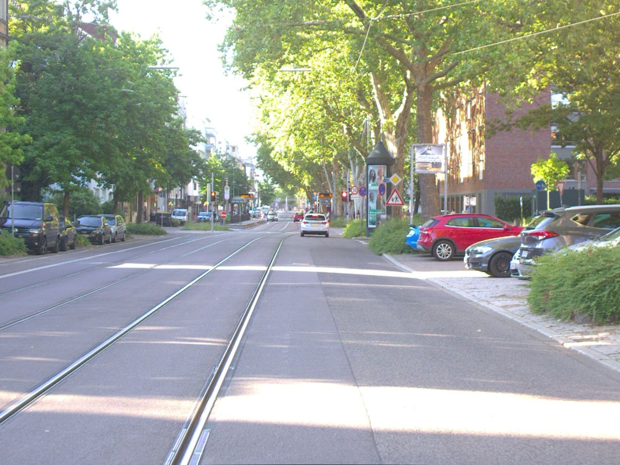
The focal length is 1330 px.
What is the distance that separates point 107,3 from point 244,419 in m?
55.6

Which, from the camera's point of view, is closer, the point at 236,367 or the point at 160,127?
the point at 236,367

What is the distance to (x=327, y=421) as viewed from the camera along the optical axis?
380 inches

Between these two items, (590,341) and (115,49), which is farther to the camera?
(115,49)

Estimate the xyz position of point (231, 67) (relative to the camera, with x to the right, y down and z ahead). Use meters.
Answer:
(-3.35, -6.97, 56.35)

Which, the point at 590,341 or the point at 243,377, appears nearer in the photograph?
the point at 243,377

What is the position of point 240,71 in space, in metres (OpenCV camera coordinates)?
(-2.95, -6.74, 56.00)

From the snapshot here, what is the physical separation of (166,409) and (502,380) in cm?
369

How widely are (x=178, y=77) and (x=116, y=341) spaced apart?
212 feet

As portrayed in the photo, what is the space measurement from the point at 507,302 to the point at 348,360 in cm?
1010

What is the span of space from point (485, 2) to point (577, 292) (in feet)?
95.2

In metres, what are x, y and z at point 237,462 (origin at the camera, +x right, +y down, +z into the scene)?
(-0.44, 1.40, 8.14)

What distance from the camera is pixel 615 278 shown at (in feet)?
58.0

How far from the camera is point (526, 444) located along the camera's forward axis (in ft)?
29.4

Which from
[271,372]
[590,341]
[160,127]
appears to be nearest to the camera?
[271,372]

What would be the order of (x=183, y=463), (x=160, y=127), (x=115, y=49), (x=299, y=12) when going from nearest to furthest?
(x=183, y=463)
(x=299, y=12)
(x=115, y=49)
(x=160, y=127)

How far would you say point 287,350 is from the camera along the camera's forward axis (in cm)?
1475

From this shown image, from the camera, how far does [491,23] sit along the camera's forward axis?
45.4 meters

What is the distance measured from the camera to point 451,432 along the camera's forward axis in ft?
30.5

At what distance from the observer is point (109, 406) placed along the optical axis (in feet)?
33.7

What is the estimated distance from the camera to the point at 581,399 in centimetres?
1131

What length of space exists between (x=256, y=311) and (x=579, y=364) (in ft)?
23.2

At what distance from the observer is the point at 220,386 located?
11.6 m
